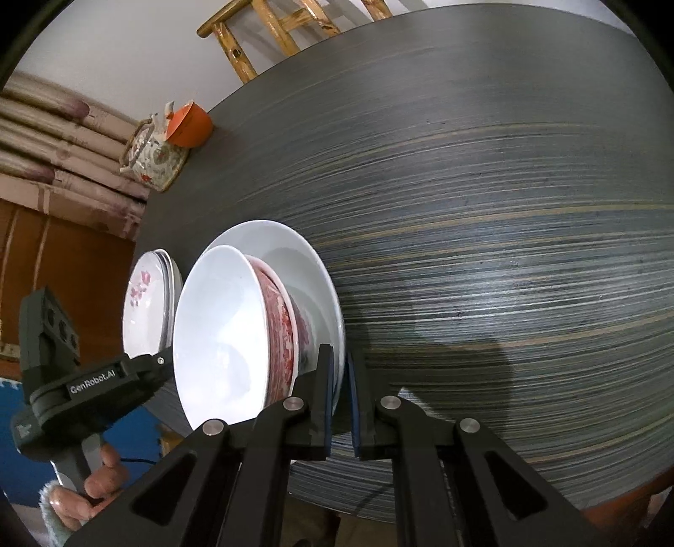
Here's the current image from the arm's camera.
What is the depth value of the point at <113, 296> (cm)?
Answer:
74.0
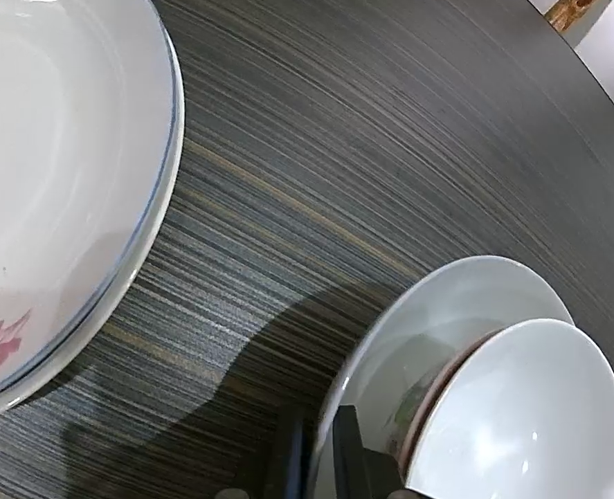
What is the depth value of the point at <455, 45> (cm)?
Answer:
26.7
